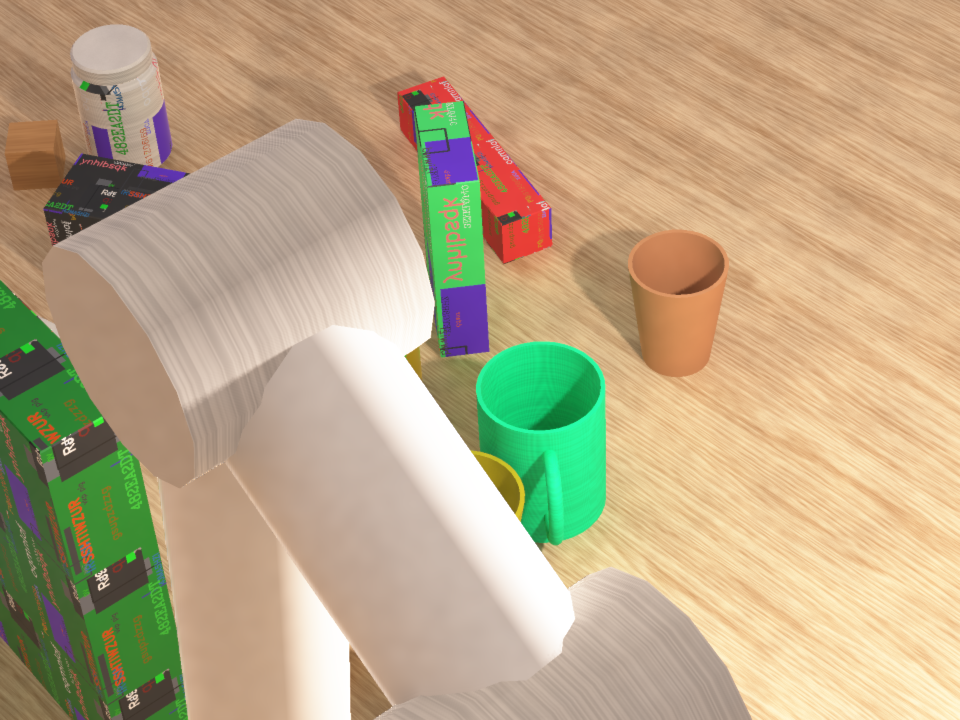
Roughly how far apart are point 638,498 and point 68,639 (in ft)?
1.356

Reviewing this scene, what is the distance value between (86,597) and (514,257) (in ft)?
1.807

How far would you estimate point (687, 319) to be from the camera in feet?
5.097

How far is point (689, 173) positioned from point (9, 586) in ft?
2.172

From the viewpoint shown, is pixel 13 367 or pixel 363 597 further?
pixel 13 367

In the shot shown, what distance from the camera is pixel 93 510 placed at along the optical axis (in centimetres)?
121.3

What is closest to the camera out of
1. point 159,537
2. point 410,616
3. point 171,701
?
point 410,616

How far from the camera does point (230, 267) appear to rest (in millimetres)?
775

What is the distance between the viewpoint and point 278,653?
94.3 cm

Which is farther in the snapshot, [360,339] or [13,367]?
[13,367]

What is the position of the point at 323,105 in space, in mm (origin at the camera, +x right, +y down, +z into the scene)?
(-128, -209, 1842)

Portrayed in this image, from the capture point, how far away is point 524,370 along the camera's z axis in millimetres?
1497

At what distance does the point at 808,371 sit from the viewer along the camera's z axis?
5.257 feet

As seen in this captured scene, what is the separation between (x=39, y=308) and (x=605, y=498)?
466 millimetres

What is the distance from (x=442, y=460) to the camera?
2.600 ft

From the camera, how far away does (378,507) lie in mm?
779

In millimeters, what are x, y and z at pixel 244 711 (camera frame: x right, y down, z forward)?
(-103, 153, 978)

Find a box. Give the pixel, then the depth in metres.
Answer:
(452, 227), 1.541 metres

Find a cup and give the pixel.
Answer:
[677,318]
